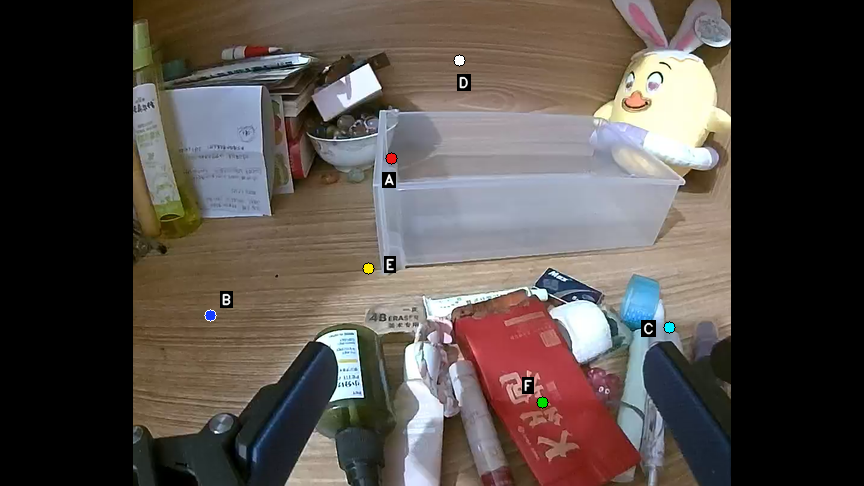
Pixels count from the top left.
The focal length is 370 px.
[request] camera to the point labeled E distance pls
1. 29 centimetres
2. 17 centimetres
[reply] 1
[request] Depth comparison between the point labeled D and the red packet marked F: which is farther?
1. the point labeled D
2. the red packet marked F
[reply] 1
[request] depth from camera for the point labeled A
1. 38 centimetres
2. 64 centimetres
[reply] 1
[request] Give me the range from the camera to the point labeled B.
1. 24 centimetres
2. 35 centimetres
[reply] 1
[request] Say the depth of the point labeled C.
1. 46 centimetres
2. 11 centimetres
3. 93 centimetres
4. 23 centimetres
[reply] 4
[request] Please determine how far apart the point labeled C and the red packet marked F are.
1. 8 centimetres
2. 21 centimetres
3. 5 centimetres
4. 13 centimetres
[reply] 4
